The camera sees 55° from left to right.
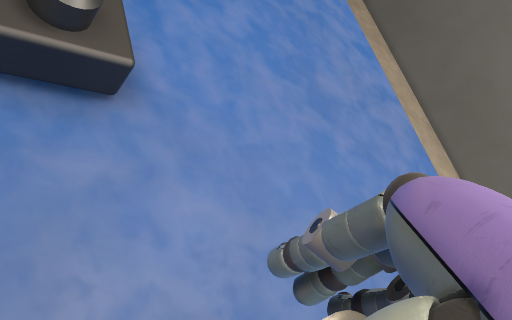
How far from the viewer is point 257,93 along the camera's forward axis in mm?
572

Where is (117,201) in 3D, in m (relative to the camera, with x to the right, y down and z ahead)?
(-0.105, 0.032, 0.375)

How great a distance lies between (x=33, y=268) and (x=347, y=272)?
216 mm

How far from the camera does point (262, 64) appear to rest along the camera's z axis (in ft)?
2.018

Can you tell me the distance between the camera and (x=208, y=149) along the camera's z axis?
0.468 m

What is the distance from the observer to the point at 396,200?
0.387 feet

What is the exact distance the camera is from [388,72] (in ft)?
10.114

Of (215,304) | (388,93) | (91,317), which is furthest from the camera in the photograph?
(388,93)

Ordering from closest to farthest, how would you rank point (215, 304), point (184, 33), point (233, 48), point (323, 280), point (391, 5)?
1. point (323, 280)
2. point (215, 304)
3. point (184, 33)
4. point (233, 48)
5. point (391, 5)

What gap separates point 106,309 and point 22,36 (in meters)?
0.200

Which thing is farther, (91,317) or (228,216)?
(228,216)

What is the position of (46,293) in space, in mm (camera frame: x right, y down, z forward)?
(-130, 83, 306)

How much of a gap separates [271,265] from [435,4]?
3268 mm

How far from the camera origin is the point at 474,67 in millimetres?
2849

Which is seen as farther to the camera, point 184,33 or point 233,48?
point 233,48

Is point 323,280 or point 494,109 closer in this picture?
point 323,280

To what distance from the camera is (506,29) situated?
8.958ft

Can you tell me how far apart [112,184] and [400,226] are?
30.8cm

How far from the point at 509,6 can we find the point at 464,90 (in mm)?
506

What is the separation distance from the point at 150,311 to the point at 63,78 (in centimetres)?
19.6

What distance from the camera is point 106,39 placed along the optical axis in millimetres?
398

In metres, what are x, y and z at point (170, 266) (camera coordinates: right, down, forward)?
(-0.064, 0.080, 0.371)

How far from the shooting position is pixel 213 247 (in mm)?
406
